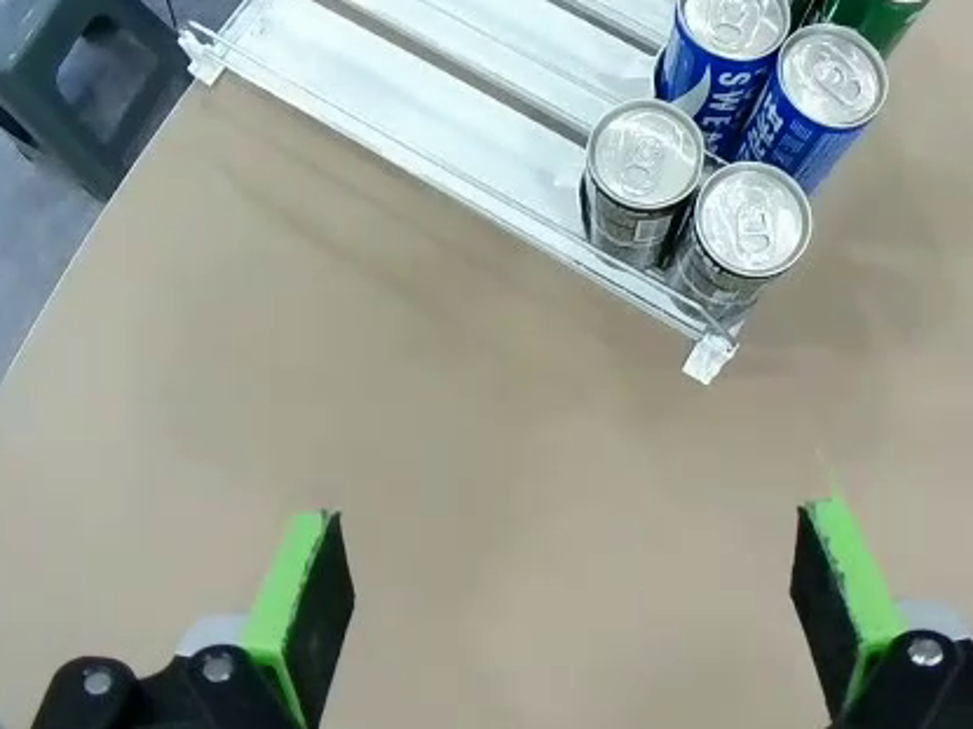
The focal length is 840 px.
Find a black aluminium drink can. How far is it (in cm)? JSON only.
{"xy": [645, 153], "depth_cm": 36.5}
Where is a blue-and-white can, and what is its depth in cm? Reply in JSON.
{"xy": [718, 59], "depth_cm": 36.3}
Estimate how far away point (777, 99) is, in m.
0.36
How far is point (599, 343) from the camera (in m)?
0.47
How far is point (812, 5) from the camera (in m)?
0.42
